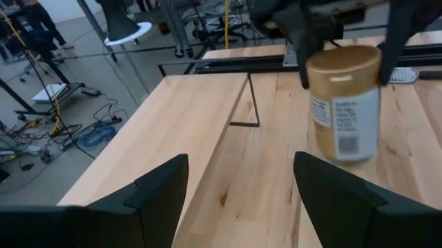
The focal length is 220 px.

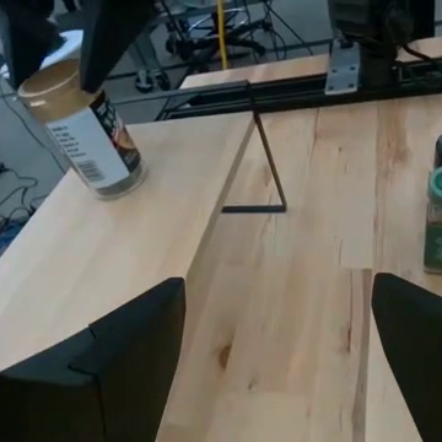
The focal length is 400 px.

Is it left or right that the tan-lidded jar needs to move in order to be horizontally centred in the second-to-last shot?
Left.
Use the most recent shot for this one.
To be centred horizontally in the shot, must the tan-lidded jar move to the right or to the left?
Right.
